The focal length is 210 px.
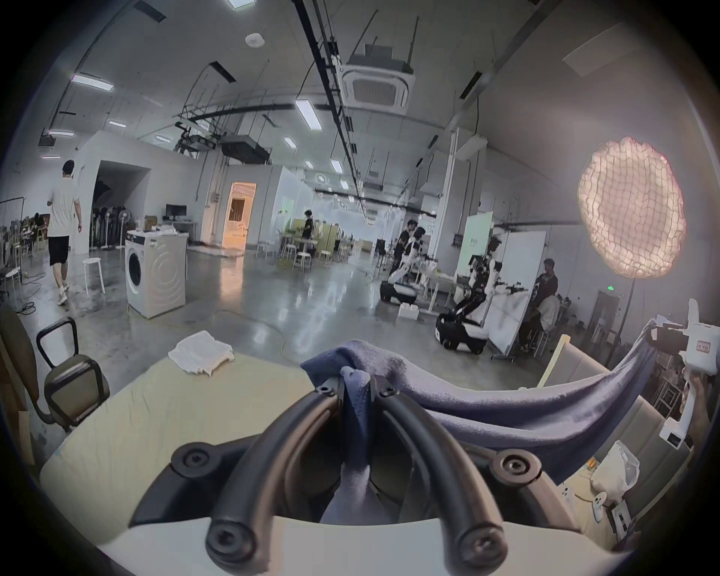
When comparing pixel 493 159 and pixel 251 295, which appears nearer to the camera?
pixel 251 295

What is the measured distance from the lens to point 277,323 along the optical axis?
2.248m

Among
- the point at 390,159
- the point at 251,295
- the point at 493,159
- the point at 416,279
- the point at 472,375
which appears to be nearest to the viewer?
the point at 472,375

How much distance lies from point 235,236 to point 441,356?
22.425ft

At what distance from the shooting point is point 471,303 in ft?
7.962

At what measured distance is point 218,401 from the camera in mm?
551

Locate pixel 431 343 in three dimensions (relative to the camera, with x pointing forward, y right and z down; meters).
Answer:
(2.544, 0.905, 0.697)

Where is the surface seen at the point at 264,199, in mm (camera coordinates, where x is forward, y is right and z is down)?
(5776, -2944, -2762)

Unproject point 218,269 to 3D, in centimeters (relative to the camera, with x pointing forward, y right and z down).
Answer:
(370.9, -289.2, -40.2)

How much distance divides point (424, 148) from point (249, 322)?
706.1 cm

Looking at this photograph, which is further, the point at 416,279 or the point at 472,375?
the point at 416,279

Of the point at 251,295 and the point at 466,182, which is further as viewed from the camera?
the point at 466,182

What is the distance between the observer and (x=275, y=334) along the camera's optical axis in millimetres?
2002

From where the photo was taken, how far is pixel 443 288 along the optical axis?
14.210ft

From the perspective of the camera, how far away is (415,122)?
15.573 ft

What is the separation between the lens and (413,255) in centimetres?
369.9

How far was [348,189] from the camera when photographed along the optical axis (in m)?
6.788

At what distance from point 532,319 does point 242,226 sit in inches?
307.88

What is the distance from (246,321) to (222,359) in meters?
1.507

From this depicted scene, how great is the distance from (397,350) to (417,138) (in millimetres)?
6414

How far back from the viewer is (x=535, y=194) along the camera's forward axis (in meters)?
5.191

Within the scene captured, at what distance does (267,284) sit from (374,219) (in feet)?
14.562

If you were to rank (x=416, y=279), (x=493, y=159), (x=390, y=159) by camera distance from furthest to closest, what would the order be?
(x=390, y=159)
(x=493, y=159)
(x=416, y=279)
